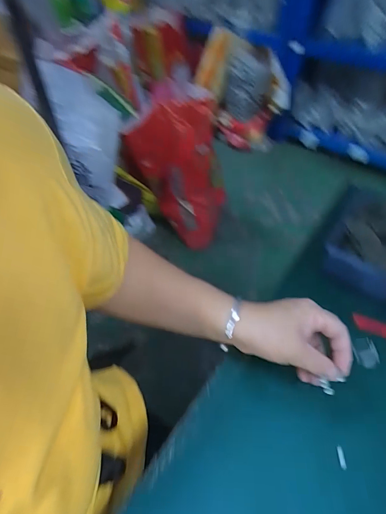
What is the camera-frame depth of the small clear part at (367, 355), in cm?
35.9
